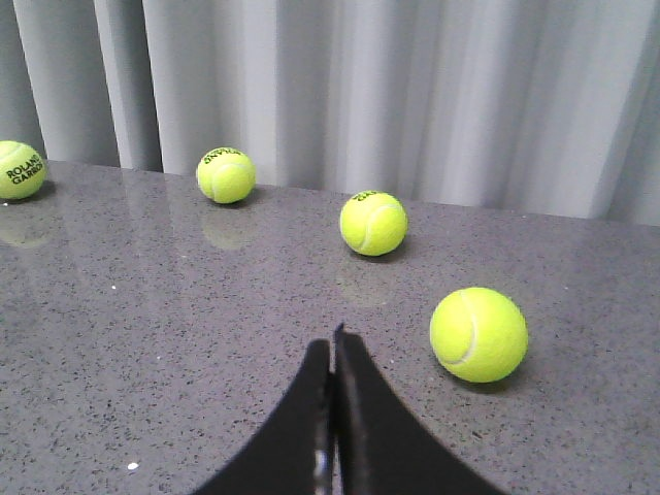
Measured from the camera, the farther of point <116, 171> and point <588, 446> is point <116, 171>.
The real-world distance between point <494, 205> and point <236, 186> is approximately 332 millimeters.
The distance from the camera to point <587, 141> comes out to 600 millimeters.
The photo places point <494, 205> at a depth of 663 millimeters.
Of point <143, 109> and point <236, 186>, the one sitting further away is point <143, 109>.
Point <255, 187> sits 668 millimeters from the camera.
